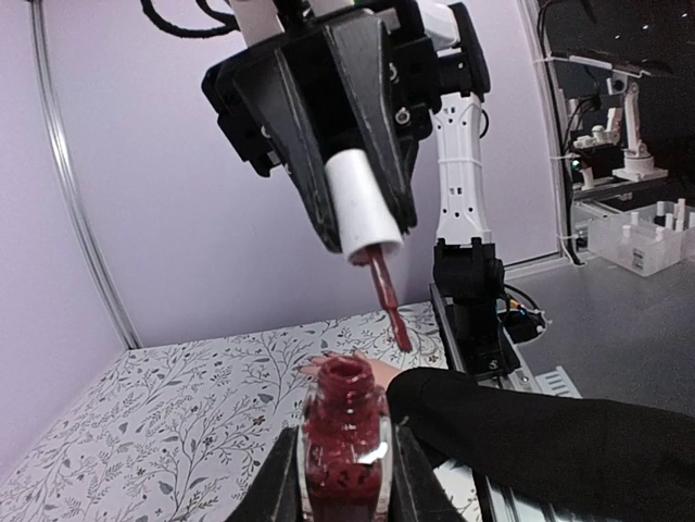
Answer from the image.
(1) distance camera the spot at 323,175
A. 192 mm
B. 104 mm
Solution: B
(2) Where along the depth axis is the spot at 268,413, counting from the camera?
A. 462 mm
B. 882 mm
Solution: A
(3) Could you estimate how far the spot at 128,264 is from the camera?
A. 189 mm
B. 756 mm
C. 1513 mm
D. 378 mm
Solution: B
